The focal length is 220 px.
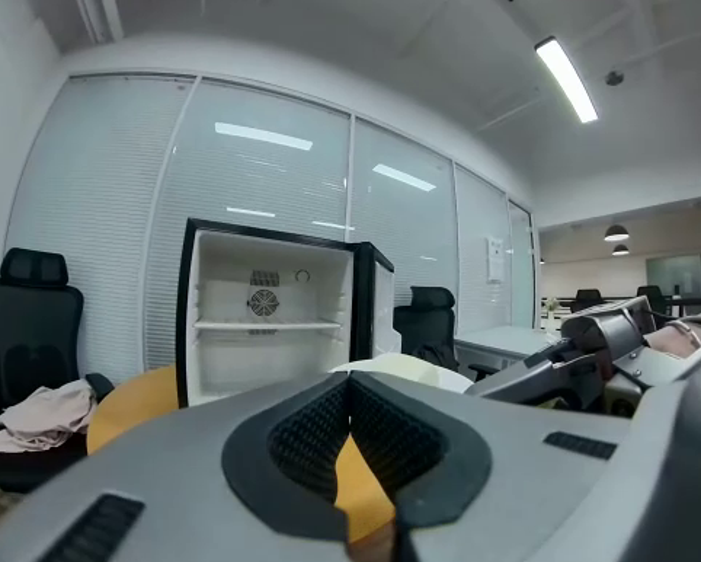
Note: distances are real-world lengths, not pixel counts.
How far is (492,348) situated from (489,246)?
117.7 cm

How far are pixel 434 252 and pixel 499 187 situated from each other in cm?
155.7

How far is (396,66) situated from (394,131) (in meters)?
0.95

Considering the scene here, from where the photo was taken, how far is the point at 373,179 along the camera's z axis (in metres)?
1.37

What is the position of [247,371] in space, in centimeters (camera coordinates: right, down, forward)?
(-30.1, 27.2, 59.3)

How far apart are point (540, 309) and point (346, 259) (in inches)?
137.29

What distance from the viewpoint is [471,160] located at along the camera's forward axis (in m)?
1.96

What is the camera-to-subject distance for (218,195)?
95.0 cm

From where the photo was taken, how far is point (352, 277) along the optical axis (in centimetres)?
55.1

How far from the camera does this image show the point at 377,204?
1.38 m

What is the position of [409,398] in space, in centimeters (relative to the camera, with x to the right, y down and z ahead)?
(2.3, 4.7, 8.1)

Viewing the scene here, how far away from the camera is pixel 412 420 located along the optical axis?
6.9 centimetres

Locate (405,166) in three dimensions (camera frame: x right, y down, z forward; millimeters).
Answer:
(418, -866, 1516)

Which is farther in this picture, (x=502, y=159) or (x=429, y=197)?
(x=502, y=159)

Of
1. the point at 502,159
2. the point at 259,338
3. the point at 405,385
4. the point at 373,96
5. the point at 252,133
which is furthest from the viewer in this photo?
the point at 502,159

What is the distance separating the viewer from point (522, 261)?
2423mm

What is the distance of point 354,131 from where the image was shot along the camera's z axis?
1324mm

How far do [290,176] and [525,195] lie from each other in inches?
132.82

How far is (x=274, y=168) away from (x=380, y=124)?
0.92 meters

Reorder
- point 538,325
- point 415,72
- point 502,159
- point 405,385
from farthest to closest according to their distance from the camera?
1. point 538,325
2. point 502,159
3. point 415,72
4. point 405,385

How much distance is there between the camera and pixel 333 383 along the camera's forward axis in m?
0.10

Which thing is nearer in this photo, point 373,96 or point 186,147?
point 186,147

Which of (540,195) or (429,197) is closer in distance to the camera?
(429,197)
